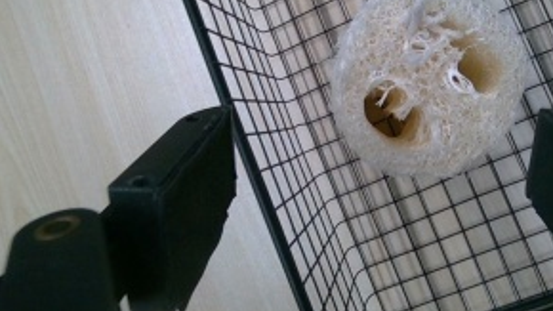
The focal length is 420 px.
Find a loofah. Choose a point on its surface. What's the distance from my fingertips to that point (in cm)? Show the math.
Where the fingertips would meet: at (373, 130), depth ≈ 11.2 cm
Loofah: at (430, 92), depth ≈ 13.0 cm
Ahead = object depth - fingertip depth = 13.0 - 11.2 = 1.8 cm
Right of the fingertips ≈ 1.9 cm
Down from the fingertips ≈ -1.1 cm
Distance = sqrt(ahead^2 + right^2 + down^2) = sqrt(1.8^2 + 1.9^2 + (-1.1)^2) = 2.8 cm
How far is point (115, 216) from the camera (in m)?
0.064
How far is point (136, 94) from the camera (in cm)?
22.9
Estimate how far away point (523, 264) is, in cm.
19.8
